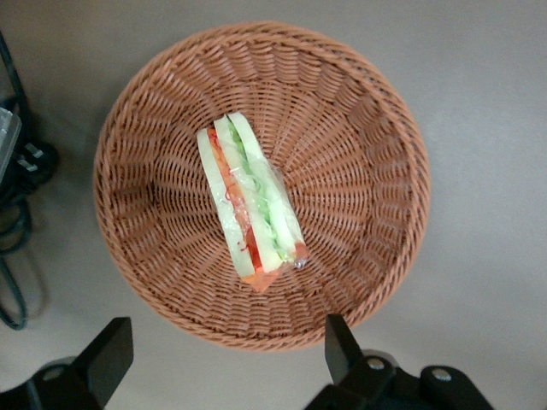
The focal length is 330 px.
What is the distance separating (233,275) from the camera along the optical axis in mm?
352

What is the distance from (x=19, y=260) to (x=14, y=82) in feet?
0.642

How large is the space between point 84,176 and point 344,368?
13.25 inches

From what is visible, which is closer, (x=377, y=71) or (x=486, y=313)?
(x=377, y=71)

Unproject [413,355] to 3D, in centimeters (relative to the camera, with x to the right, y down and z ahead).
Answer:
(15.9, 17.0, 38.2)

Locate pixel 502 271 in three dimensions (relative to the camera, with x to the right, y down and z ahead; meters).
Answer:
(0.241, 0.066, 0.350)

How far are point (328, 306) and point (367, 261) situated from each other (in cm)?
5.8

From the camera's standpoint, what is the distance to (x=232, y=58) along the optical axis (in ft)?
0.899

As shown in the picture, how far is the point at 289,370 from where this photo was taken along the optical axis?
0.396m

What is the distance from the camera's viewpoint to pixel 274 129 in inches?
12.08

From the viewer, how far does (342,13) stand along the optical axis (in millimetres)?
297

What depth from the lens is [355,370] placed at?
0.105m

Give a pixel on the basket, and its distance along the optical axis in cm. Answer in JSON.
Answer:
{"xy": [359, 128], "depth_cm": 30.3}

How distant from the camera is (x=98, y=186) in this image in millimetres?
292

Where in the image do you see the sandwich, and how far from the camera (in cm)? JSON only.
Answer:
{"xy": [249, 205], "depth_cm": 24.2}

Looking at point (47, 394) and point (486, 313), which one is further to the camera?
point (486, 313)

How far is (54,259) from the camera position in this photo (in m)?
0.375

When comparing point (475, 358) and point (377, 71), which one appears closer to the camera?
point (377, 71)

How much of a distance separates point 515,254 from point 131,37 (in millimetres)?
441
